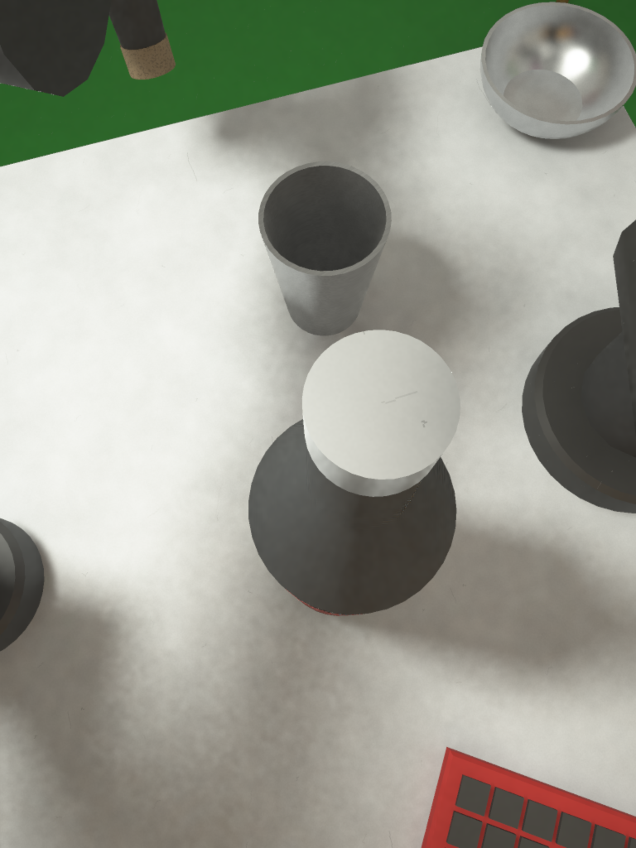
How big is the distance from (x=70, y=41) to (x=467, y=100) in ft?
1.34

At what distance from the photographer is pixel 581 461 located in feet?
1.27

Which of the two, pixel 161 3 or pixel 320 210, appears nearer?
pixel 320 210

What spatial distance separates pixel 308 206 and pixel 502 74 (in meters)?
0.24

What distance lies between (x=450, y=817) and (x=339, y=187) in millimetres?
372

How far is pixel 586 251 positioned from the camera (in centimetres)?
47.2

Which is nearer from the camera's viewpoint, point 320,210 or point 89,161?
point 320,210

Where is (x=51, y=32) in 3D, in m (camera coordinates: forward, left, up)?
(0.179, 0.076, 0.112)

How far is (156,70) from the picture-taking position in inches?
15.41

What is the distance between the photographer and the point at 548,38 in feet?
1.67

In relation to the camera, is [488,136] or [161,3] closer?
[488,136]

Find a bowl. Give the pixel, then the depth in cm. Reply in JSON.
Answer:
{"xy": [556, 69], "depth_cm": 51.6}

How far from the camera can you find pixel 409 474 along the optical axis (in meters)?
0.12

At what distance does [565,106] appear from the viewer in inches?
19.95

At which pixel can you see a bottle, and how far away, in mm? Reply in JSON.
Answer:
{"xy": [370, 454], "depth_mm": 116}

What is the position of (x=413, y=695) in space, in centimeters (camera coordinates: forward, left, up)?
(38.1, -5.8, -16.5)

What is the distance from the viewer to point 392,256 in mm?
471

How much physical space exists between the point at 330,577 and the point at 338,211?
0.28m

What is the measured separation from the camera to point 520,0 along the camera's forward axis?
5.088 feet
